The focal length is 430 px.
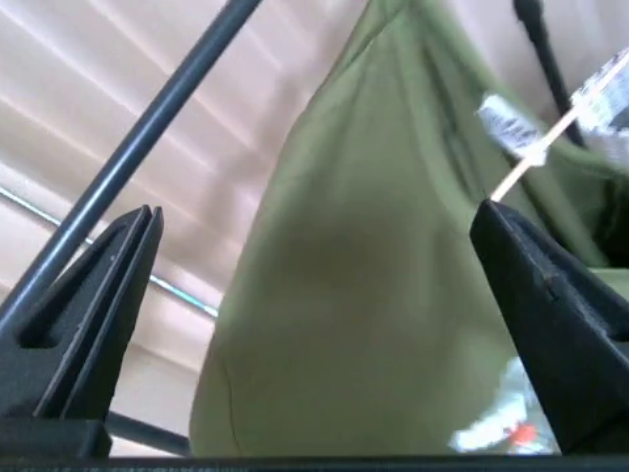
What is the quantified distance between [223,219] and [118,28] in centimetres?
28.9

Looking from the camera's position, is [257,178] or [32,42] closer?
[32,42]

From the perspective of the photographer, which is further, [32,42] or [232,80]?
[232,80]

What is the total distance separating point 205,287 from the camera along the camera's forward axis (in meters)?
0.663

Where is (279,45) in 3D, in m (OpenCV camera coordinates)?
(-0.054, -0.288, 0.637)

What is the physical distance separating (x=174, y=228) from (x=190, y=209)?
0.120 feet

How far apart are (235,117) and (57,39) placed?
24.7cm

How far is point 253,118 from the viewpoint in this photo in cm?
64.4

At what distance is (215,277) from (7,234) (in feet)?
0.955

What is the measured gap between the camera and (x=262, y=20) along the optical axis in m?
0.614

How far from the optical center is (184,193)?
599 millimetres

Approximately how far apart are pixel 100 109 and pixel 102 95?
0.058ft

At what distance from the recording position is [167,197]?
58.9 centimetres

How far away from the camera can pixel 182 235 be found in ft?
2.019

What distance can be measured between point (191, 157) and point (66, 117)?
16.7 cm

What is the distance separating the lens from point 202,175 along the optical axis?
2.002 ft

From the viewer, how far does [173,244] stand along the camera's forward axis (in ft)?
2.009

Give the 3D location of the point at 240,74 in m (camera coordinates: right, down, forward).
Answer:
(-0.109, -0.235, 0.609)

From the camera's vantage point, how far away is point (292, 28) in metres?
0.646

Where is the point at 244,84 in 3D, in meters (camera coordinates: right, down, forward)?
(-0.104, -0.222, 0.618)
